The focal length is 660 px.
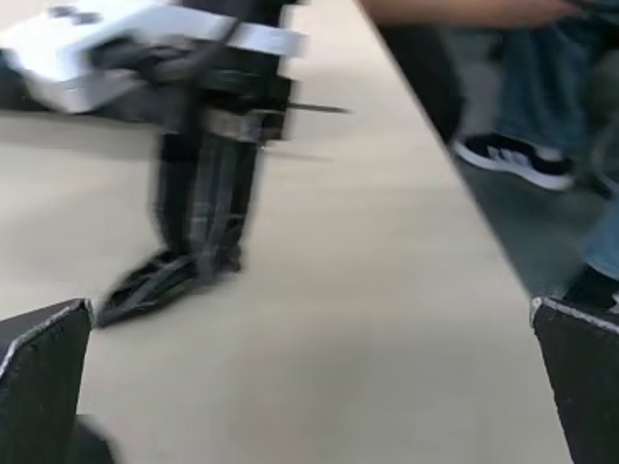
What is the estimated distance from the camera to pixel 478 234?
35.0cm

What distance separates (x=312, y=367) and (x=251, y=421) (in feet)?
0.12

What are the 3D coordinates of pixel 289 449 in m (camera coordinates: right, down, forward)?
(-0.008, 0.086, 0.250)

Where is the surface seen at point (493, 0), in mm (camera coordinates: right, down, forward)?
(290, -366, 1076)

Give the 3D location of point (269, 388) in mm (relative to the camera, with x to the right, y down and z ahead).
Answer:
(-17, 67, 272)

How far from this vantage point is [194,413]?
0.26 m

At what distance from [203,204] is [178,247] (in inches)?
1.11

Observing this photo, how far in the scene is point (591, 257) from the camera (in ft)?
3.79

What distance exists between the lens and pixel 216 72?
259mm

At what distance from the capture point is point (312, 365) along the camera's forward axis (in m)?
0.28

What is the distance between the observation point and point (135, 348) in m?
0.28

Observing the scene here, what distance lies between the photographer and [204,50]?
254 millimetres

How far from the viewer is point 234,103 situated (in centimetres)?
26.8

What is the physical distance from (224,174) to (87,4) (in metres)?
0.09

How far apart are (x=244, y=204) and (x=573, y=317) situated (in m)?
0.21

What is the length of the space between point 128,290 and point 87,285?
3.1 cm

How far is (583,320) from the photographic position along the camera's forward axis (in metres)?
0.09
